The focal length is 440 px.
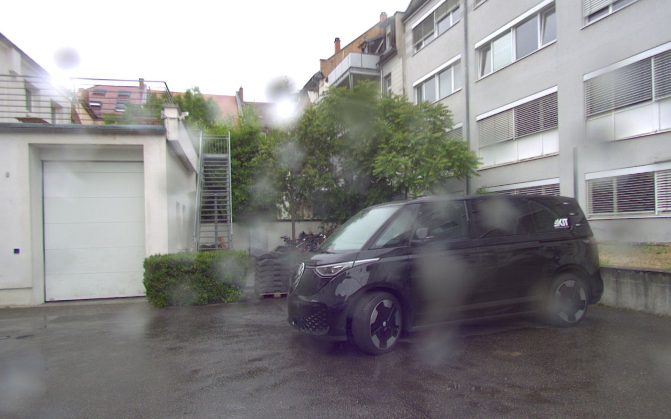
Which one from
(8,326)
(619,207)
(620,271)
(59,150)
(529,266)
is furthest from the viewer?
(619,207)

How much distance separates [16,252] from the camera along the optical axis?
971 centimetres

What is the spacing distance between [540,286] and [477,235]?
113 centimetres

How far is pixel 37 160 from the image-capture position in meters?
10.3

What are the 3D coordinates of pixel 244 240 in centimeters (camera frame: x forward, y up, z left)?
(2192, -150, 458)

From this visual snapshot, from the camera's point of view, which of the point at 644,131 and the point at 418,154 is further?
the point at 418,154

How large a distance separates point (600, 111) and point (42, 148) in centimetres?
1638

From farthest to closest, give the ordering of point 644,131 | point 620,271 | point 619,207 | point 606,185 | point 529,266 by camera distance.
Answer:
point 619,207 → point 606,185 → point 644,131 → point 620,271 → point 529,266

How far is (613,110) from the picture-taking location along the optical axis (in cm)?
1352

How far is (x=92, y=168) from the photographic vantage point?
35.1 ft

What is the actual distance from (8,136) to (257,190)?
12631 millimetres

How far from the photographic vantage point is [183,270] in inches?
336

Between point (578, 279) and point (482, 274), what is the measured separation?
1.69 meters

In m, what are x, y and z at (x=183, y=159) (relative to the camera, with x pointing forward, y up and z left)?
(13.23, 1.48, 4.60)

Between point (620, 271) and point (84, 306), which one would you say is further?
point (84, 306)

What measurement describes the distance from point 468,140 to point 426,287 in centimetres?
1536

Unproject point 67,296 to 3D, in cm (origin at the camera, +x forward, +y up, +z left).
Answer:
(1043, -206, 652)

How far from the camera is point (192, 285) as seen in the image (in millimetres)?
8658

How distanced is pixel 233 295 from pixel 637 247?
10.2 metres

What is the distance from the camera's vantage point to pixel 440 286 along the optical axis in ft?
17.9

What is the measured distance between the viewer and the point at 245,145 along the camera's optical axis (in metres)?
23.1

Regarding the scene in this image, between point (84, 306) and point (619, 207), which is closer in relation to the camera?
point (84, 306)

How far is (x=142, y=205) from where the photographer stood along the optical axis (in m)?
10.9
